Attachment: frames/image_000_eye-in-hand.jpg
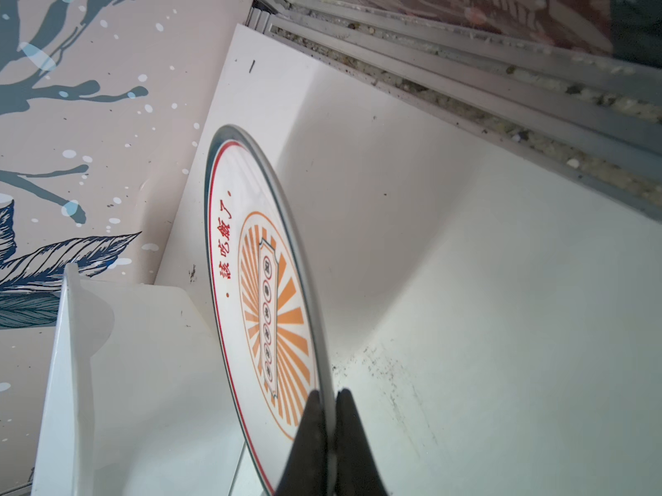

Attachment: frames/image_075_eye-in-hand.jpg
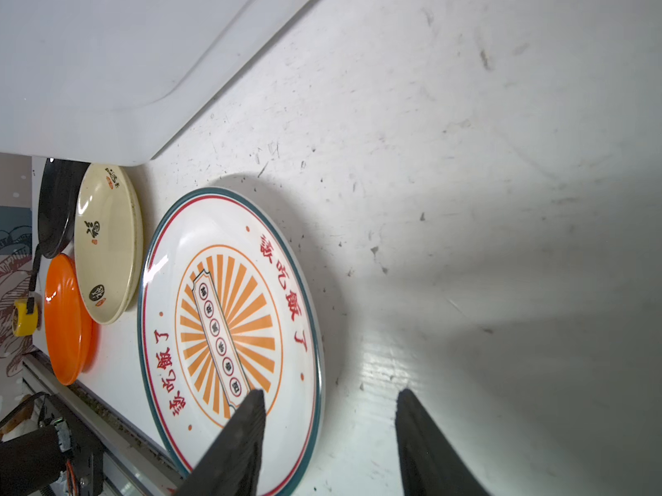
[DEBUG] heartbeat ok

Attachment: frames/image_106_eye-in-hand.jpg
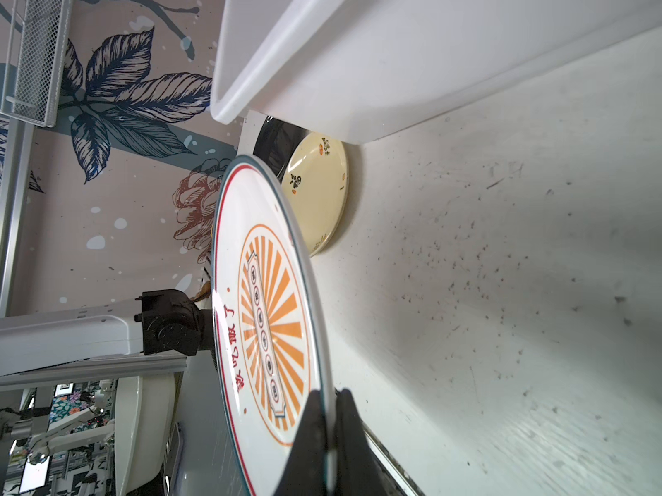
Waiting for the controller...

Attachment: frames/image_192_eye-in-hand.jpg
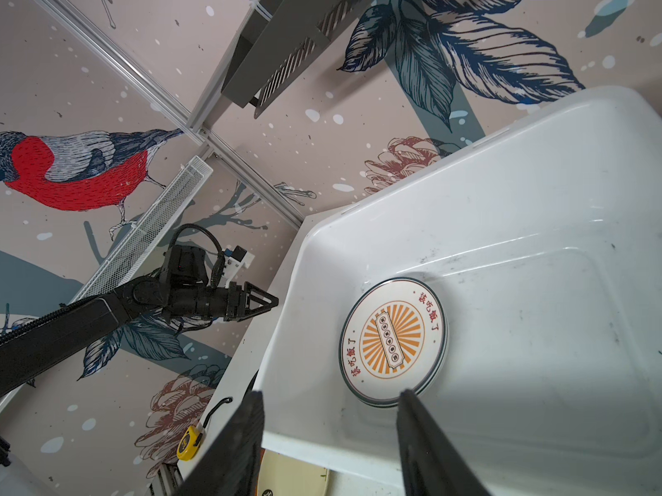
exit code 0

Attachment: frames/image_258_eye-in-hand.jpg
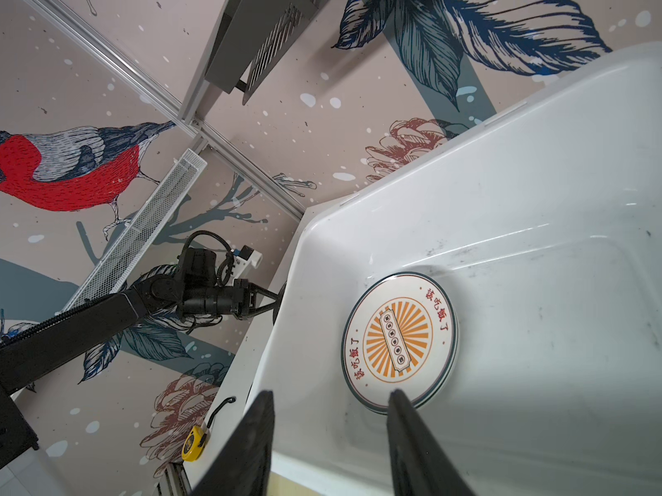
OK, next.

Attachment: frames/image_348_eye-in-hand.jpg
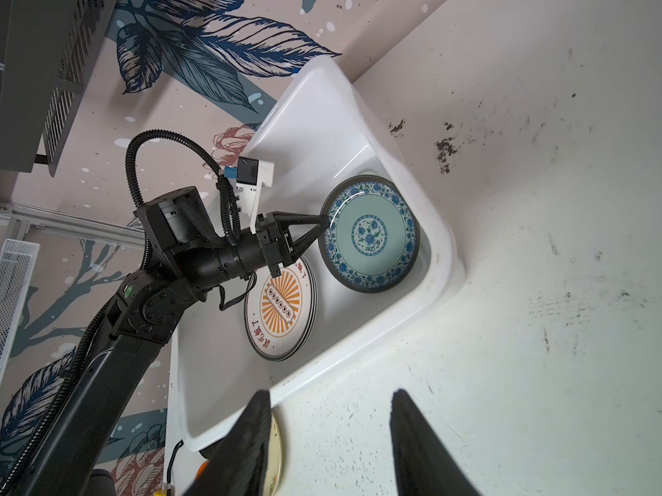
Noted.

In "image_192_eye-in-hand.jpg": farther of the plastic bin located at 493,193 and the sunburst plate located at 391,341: sunburst plate
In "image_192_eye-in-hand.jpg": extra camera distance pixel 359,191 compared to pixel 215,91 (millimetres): 137
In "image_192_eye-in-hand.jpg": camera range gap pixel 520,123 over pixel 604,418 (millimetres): 54
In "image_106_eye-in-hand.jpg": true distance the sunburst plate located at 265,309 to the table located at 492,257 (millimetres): 145
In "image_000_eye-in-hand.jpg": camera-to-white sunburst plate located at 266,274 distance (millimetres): 143
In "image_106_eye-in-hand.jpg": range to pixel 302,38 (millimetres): 123
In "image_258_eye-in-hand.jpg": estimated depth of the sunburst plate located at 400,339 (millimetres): 381
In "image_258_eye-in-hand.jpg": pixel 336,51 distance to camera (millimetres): 457
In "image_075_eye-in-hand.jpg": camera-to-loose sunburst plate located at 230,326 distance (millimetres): 179
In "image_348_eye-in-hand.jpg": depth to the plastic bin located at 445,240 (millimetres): 194
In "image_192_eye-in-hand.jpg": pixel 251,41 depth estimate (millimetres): 451
